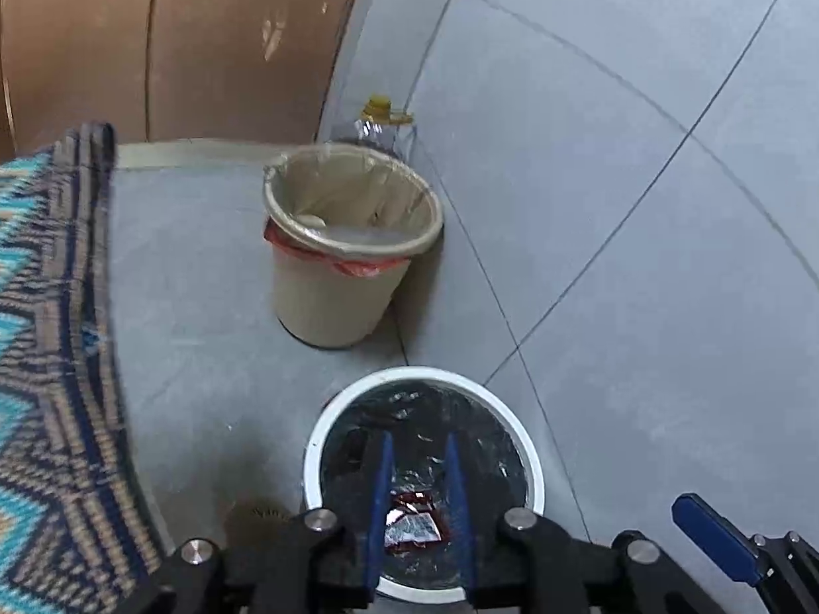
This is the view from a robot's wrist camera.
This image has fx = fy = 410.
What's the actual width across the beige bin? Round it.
0.23 meters

